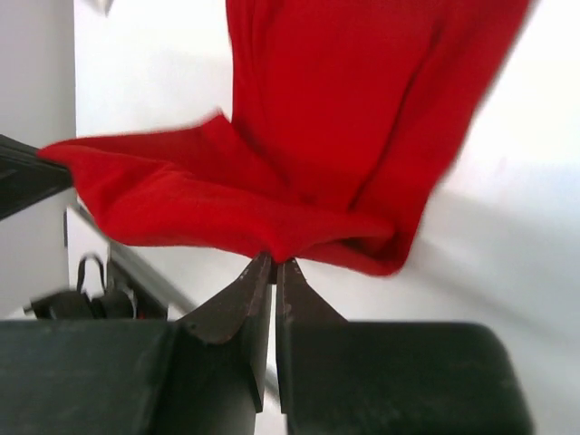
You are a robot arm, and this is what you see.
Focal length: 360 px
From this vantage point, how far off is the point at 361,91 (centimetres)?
29.0 cm

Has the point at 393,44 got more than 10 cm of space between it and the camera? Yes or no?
yes

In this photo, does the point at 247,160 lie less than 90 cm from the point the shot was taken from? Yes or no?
yes

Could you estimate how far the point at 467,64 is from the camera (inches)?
9.4 in

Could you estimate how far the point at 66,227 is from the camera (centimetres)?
76.8 cm

